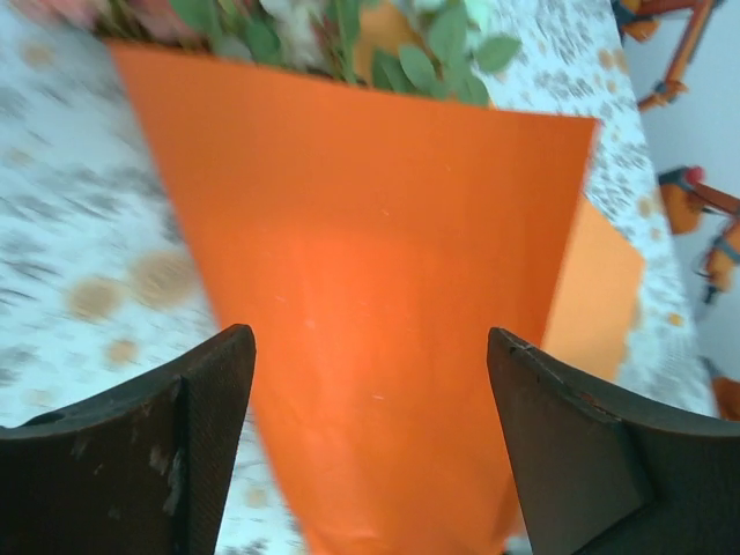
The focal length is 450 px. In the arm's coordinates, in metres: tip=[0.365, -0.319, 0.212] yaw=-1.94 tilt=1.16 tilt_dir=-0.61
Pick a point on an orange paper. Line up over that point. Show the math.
Orange paper: at (382, 427)
Going straight down, the gripper lands at: (235, 360)
Offset right in the image ≈ 0.099 m
Offset up in the image ≈ -0.045 m
Image right, in the arm's axes = (cos(yaw), sin(yaw)) = (cos(-1.94), sin(-1.94)) = (-0.361, -0.933)
Image up, in the arm's axes = (-sin(yaw), cos(yaw)) = (0.933, -0.361)
Move = offset right · image right + offset up · image up = 0.099 · (-0.361, -0.933) + (-0.045) · (0.933, -0.361) = (-0.078, -0.076) m
Goal = tip + move = (0.365, -0.319) + (-0.078, -0.076) = (0.287, -0.395) m
Length of the move = √((-0.078)² + (-0.076)²) = 0.109 m
Lined up before moving (within 0.02 m)? 0.109 ≥ 0.02, so no
